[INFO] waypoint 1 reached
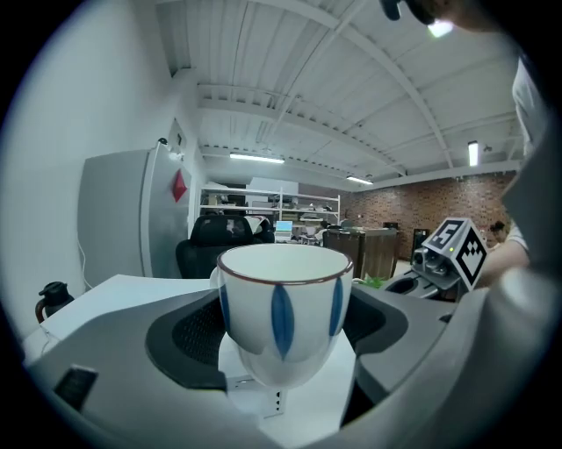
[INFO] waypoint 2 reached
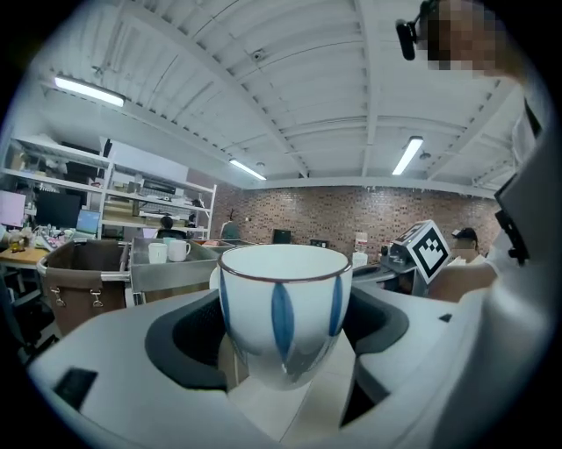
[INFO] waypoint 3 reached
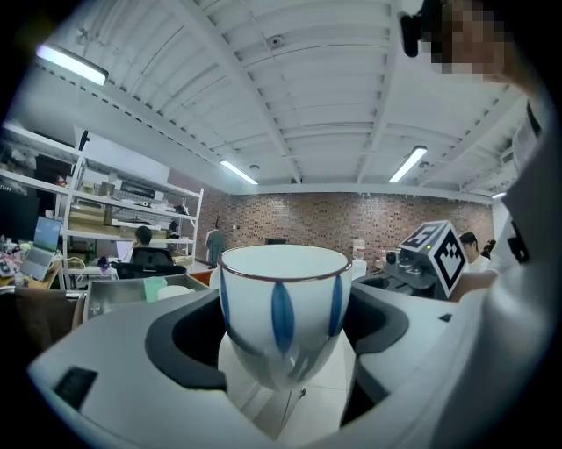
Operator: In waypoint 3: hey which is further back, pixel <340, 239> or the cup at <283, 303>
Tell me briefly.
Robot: pixel <340, 239>
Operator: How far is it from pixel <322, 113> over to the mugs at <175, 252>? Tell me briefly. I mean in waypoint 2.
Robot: Somewhere around 2.26 meters.
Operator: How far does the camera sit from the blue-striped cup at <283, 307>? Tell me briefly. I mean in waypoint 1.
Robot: It's about 0.06 meters away.
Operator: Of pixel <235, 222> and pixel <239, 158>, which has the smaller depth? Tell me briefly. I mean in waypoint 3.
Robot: Should be pixel <239, 158>.
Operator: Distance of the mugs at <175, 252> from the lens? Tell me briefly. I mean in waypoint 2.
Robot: 0.51 meters, roughly.
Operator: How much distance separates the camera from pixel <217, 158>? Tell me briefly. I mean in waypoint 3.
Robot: The depth is 2.61 meters.
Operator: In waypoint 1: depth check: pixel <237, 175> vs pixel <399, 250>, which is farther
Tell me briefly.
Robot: I'd go with pixel <237, 175>.
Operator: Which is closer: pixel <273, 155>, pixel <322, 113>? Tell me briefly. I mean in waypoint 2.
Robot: That's pixel <322, 113>.
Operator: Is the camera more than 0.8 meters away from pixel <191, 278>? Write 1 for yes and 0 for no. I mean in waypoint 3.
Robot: 0
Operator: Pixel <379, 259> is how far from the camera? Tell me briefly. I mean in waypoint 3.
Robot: It's 2.49 meters away.
